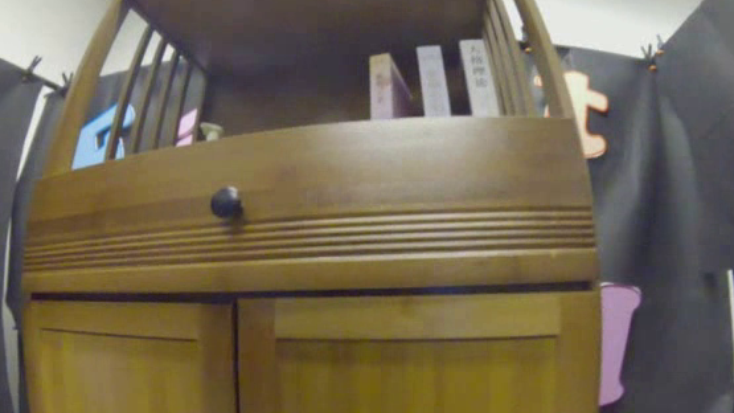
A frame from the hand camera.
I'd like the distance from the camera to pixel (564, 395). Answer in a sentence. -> The distance from the camera to pixel (564, 395) comes out to 254 millimeters.
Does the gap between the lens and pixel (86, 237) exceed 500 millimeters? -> no
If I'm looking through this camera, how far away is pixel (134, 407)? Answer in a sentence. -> The camera sees pixel (134, 407) at a depth of 286 millimeters.
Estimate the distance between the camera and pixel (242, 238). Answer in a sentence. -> Looking through the camera, pixel (242, 238) is about 292 millimeters away.
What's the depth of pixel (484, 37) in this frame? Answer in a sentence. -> The camera depth at pixel (484, 37) is 665 millimeters.
